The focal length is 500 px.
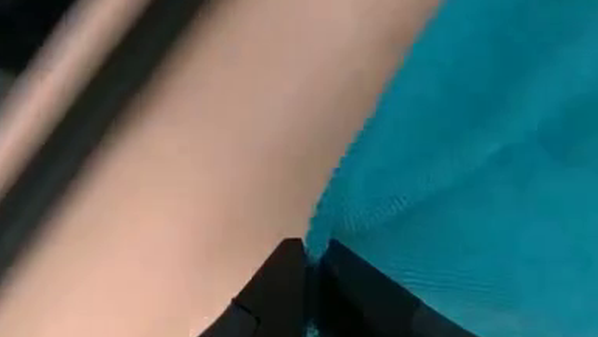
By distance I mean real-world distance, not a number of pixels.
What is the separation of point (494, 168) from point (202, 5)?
141mm

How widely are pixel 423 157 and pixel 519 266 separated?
2.24 inches

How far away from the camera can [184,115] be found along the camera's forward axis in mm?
221

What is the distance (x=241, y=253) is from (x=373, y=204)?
0.064 meters

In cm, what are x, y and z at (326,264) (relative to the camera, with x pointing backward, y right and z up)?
(-9.2, 0.5, -1.8)

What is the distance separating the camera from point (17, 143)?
21.8cm

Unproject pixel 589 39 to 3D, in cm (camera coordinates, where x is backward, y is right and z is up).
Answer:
(-20.1, 11.2, 5.0)

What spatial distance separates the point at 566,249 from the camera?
0.659 feet

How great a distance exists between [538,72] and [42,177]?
21.1 centimetres

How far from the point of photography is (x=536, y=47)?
0.200 m

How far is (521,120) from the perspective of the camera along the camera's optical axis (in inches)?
7.90

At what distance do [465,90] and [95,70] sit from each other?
0.158 meters

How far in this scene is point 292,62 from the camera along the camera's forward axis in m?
0.222

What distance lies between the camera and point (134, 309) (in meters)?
0.219

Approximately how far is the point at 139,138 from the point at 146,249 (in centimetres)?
4.9

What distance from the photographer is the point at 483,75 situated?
200mm

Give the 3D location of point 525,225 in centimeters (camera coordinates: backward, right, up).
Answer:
(-20.0, 8.8, -2.3)

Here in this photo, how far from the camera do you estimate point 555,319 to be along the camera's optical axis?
20.0 cm
